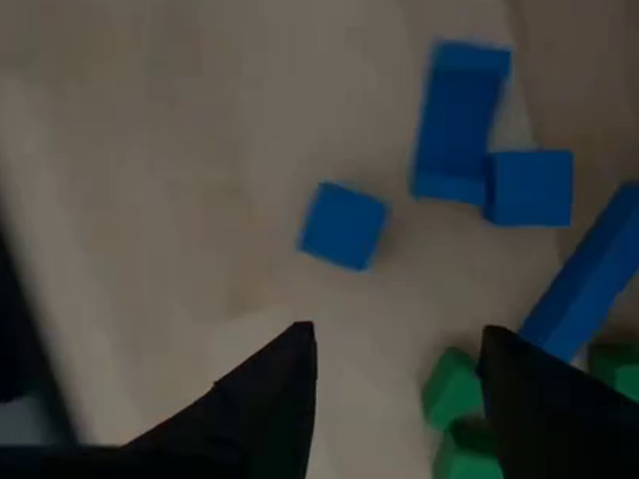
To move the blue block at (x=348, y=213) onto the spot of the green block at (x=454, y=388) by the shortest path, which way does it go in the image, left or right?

Right

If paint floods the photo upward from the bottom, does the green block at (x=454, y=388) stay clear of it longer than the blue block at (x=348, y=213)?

No

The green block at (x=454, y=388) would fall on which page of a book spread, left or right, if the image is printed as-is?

Right

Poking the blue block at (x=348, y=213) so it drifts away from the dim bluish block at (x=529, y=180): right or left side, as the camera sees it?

Right

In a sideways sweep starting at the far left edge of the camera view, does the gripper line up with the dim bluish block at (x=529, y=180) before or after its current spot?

After

